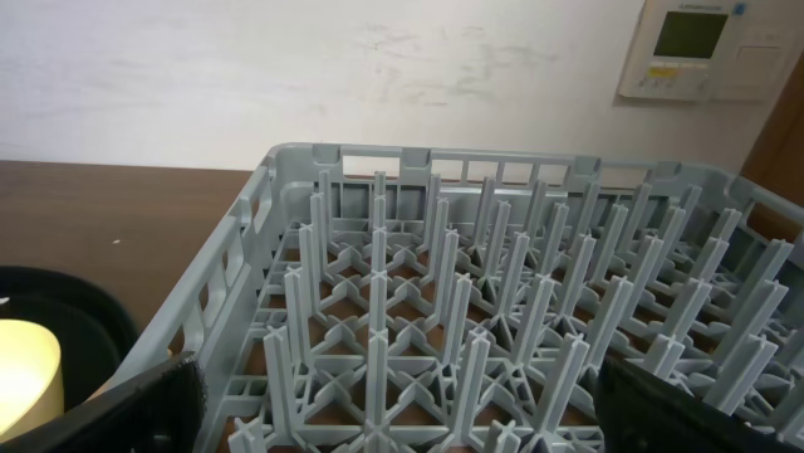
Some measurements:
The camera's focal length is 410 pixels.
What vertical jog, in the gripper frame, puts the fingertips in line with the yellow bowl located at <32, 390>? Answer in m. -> Down by 0.104 m
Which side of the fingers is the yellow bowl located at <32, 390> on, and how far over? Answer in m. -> Left by 0.202 m
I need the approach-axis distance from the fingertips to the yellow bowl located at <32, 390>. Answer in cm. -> Roughly 9.1 cm
